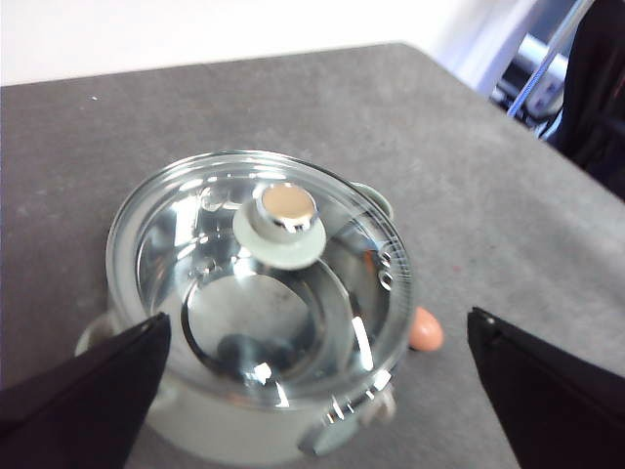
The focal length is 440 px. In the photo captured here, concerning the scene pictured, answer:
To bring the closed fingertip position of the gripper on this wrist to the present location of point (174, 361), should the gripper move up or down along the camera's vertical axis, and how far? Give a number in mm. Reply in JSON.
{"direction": "down", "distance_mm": 53}

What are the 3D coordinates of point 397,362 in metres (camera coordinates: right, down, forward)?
(0.060, 0.097, 0.338)

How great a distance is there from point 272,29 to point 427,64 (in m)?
0.395

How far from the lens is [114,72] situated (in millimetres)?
702

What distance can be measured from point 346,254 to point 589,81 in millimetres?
1271

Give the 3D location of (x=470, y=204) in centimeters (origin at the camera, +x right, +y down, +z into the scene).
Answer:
(23.8, -4.8, 70.3)

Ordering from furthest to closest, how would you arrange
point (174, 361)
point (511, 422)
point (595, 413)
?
point (174, 361), point (511, 422), point (595, 413)

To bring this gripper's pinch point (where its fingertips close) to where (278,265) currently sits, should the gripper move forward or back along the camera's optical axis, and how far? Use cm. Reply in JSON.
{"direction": "forward", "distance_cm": 17.7}

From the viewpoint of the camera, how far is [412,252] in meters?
0.599

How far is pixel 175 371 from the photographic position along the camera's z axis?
0.278 metres

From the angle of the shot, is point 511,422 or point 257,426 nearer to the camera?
point 511,422

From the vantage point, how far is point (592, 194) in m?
0.821

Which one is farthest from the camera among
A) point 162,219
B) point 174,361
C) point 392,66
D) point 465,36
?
point 465,36

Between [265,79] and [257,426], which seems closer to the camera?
[257,426]

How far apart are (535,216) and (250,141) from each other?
1.559 feet

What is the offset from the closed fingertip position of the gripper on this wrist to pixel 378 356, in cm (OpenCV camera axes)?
(4.4, 6.4, 20.0)

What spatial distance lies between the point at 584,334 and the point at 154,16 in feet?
2.502

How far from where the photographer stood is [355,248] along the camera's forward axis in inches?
17.03

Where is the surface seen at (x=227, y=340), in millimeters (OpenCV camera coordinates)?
(-90, 103, 432)

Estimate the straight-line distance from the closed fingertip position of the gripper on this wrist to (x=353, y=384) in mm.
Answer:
195

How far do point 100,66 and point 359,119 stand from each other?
425 mm

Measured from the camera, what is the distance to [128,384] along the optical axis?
10.6 centimetres

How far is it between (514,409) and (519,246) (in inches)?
24.11

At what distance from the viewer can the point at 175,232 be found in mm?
390

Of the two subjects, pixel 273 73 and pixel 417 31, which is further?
pixel 417 31

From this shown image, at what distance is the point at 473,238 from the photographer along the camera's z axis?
65.0 centimetres

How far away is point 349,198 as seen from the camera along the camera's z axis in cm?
43.5
